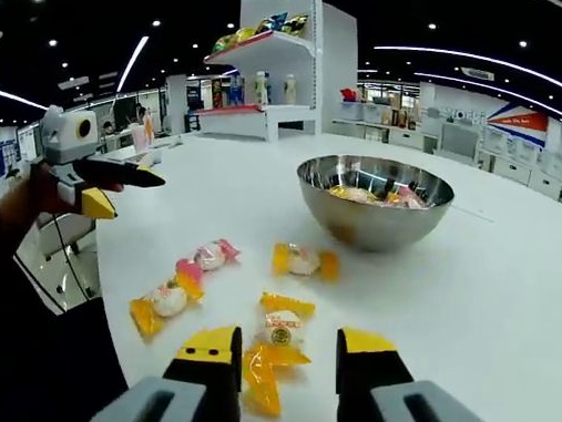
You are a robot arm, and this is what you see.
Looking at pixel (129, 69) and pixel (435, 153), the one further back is pixel (129, 69).
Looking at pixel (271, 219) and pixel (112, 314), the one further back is pixel (271, 219).
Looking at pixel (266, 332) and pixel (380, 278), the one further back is pixel (380, 278).
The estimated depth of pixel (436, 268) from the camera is 23.5 cm.
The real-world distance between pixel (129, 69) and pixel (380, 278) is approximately 690.5 cm.
